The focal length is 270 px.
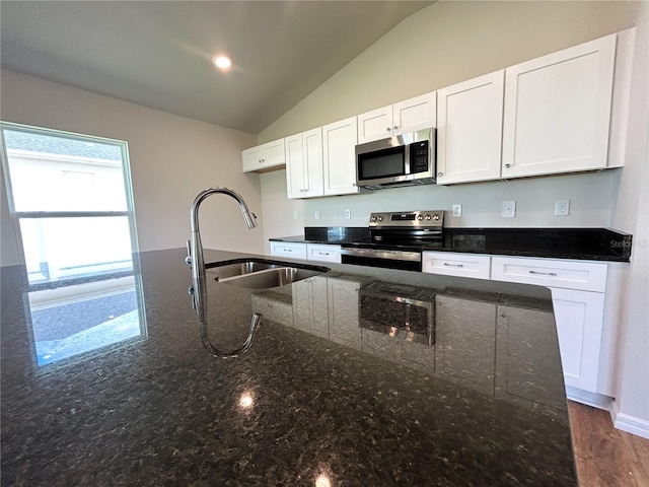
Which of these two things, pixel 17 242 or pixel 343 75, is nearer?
pixel 17 242

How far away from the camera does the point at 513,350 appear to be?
1.62ft

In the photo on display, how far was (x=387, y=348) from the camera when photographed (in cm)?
51

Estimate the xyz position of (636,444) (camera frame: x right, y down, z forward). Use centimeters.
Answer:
(155, 100, 136)

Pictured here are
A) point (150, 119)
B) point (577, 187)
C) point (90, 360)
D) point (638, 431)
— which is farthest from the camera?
point (150, 119)

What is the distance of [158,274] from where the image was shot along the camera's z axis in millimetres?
1262

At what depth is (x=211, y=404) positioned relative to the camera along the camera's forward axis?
1.22ft

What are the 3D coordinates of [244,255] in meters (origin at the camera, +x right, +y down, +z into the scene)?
(-0.52, 0.08, 1.77)

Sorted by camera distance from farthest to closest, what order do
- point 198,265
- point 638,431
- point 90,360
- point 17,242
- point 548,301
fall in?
1. point 17,242
2. point 638,431
3. point 198,265
4. point 548,301
5. point 90,360

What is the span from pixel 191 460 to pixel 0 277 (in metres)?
1.83

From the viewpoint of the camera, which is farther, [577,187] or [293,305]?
[577,187]

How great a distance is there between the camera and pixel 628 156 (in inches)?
59.0

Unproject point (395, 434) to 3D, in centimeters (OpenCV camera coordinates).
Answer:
(8, 22, 31)

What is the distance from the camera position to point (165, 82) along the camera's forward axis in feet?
8.74

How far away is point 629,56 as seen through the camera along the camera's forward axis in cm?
148

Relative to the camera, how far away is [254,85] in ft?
9.76

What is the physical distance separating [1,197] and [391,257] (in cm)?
320

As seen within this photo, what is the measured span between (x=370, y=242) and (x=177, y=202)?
235 cm

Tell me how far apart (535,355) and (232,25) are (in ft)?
9.37

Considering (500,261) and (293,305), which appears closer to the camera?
(293,305)

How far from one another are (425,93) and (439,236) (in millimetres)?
1270

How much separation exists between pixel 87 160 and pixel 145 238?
2.95 ft

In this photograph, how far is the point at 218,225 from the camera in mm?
3719
